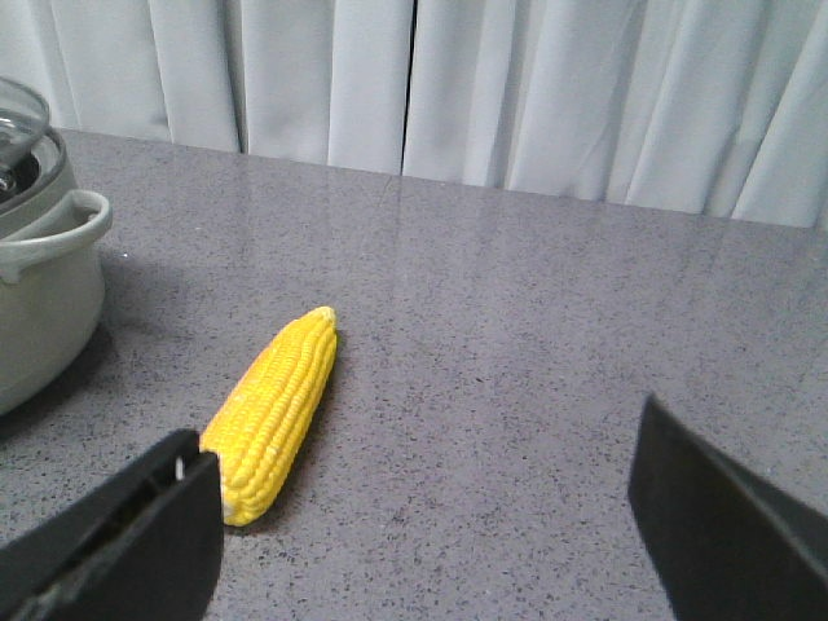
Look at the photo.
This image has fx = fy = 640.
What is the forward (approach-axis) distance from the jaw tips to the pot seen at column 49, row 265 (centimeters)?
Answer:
24.2
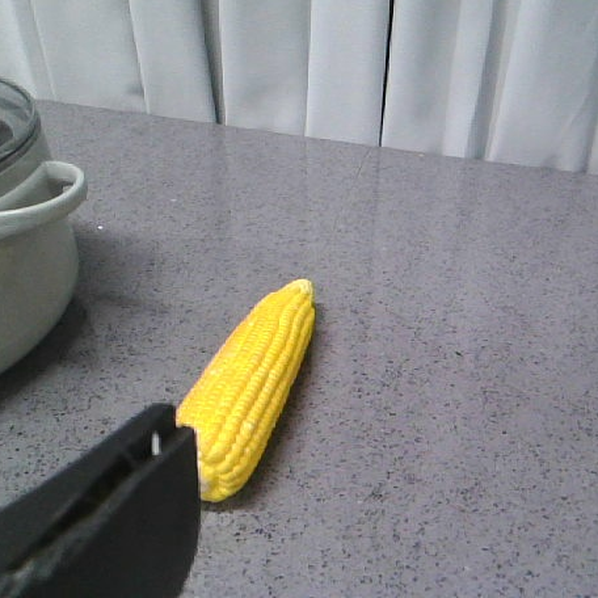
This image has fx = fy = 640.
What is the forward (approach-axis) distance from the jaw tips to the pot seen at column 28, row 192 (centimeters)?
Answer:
24.7
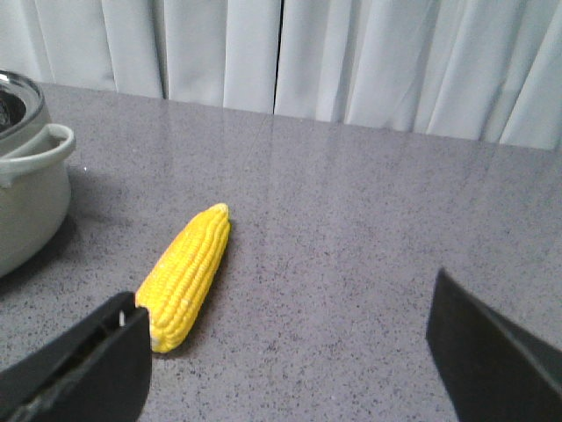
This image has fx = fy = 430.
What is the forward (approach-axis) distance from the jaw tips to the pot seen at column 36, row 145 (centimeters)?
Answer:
24.6
